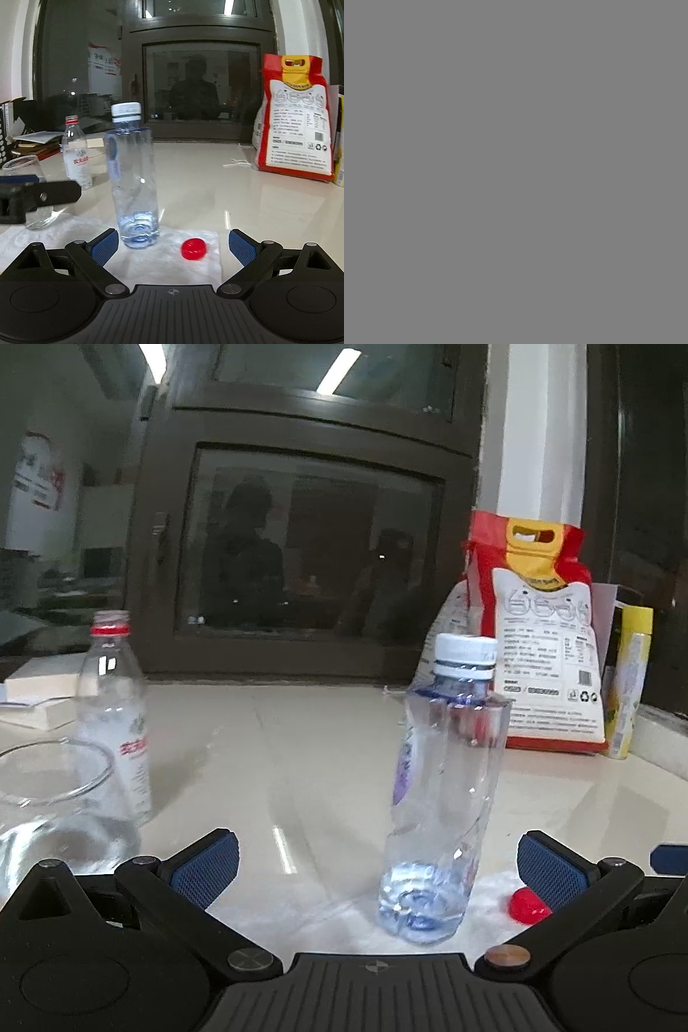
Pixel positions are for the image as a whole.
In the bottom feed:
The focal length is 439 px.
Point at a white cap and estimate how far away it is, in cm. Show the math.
Pixel: (466, 652)
Edges: (434, 654), (497, 659)
Size in the image = sqrt((497 - 434)**2 + (659 - 654)**2) = 63 px
Actual size ~ 3.2 cm
Depth = focal length * actual size / size in the image = 439 * 3.2 / 63 = 22.3 cm
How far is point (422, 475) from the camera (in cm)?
84.1
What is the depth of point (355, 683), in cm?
94.4
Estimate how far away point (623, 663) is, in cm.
61.0
